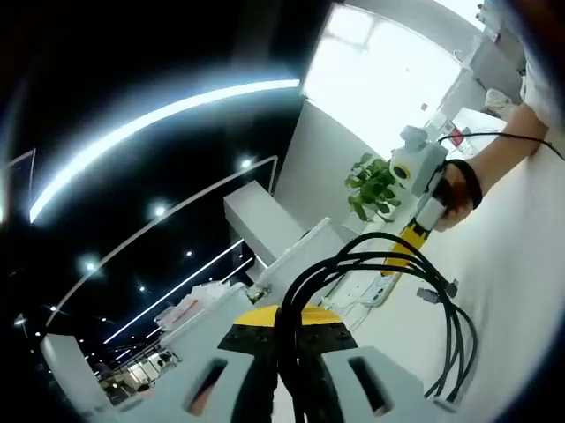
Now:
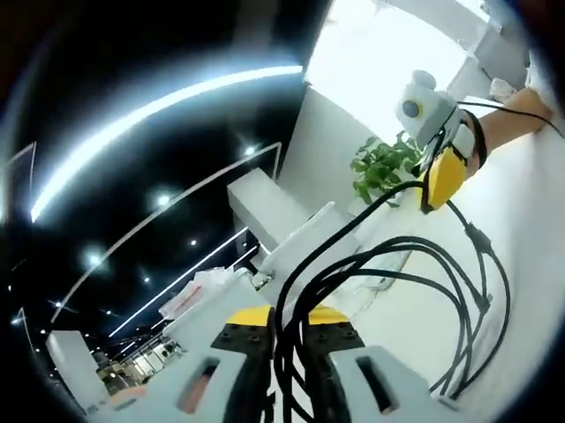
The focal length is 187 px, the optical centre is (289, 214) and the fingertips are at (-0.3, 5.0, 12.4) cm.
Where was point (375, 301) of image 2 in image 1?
[368, 318]
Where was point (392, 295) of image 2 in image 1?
[384, 312]
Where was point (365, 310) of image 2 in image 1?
[359, 326]
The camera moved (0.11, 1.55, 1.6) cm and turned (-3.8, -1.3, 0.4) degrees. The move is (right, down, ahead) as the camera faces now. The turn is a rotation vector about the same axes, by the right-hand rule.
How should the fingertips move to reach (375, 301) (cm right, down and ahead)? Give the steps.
Match in image 1: (368, 318)
Lens distortion: too large to triangulate
Estimated depth ≈ 30.0 cm
Right of the camera ≈ 16.5 cm
Down from the camera ≈ 16.6 cm
Offset = (right, down, depth) - fingertips = (16.5, 16.6, 30.0) - (-0.3, 5.0, 12.4) = (16.8, 11.6, 17.6) cm
Between the fingers? no
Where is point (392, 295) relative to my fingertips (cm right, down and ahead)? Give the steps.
Match in image 1: (384, 312)
Lens distortion: too large to triangulate
Estimated depth ≈ 27.0 cm
Right of the camera ≈ 18.2 cm
Down from the camera ≈ 14.3 cm
Offset = (right, down, depth) - fingertips = (18.2, 14.3, 27.0) - (-0.3, 5.0, 12.4) = (18.5, 9.3, 14.6) cm
Between the fingers? no
